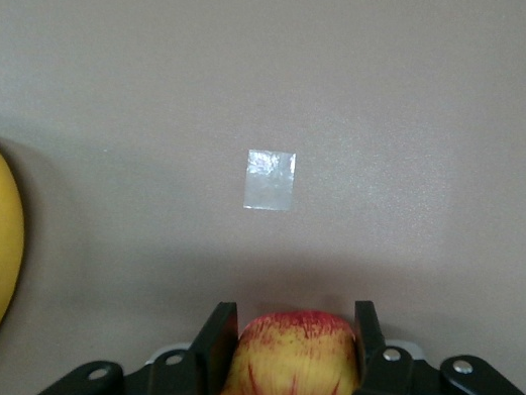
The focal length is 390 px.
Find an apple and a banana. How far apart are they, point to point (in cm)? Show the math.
Apple: at (293, 365), depth ≈ 11.8 cm
Banana: at (8, 210), depth ≈ 18.4 cm
Offset across the image ≈ 14.6 cm
Depth offset = 18.4 − 11.8 = 6.6 cm
Total distance = √(offset across the image² + depth offset²) = √(14.6² + 6.6²) = 16.0 cm
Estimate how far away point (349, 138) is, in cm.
20.2
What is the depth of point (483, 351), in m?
0.19
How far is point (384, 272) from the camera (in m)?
0.20
